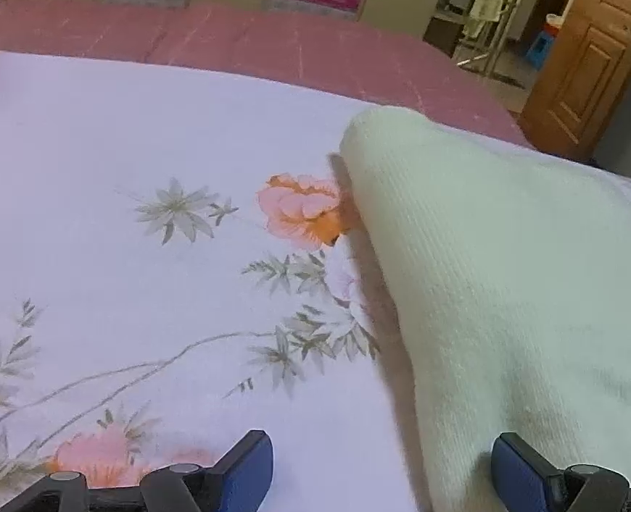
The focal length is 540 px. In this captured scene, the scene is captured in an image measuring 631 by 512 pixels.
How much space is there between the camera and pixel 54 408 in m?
0.16

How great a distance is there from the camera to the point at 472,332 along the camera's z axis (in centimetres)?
17.3

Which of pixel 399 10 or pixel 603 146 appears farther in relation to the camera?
pixel 603 146

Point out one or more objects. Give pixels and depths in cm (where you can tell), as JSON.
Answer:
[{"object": "pale cream folded garment", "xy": [542, 285]}, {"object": "floral bedspread", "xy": [19, 191], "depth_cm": 23.7}, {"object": "pink blanket", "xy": [237, 38], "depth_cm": 139.5}, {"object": "door", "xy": [622, 3], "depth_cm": 245.3}]

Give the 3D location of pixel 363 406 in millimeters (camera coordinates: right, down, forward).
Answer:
(17, 55, 192)

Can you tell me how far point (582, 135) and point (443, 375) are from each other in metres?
3.08

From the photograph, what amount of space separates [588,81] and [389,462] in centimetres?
318.2

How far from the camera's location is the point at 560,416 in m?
0.16

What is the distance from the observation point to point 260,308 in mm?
218

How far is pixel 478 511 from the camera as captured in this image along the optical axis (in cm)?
13.5

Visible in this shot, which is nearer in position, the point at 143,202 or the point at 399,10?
the point at 143,202

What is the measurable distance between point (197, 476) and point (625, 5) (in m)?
3.26

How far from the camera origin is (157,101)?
341 millimetres

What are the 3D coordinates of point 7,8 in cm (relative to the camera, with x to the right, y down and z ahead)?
(-105.9, -85.6, 146.8)

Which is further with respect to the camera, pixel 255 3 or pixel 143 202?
pixel 255 3

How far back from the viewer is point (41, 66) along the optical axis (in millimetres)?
348

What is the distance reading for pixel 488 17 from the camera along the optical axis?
13.187 ft

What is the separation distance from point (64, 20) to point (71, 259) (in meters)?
1.55
